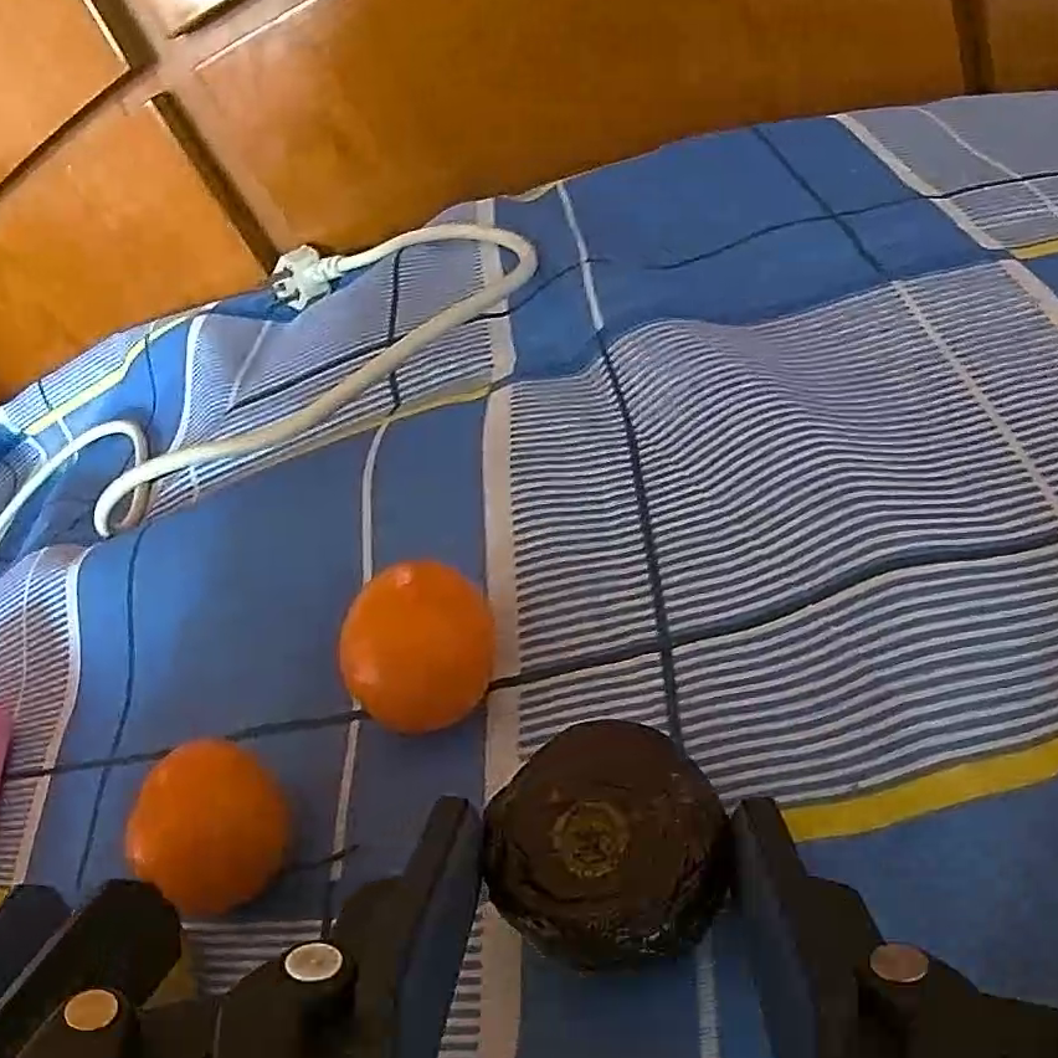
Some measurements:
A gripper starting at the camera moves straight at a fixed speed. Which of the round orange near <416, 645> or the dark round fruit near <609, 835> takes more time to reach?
The round orange.

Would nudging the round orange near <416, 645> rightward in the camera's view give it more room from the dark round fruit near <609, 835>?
No.

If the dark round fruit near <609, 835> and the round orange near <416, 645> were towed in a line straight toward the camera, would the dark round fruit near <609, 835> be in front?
Yes.

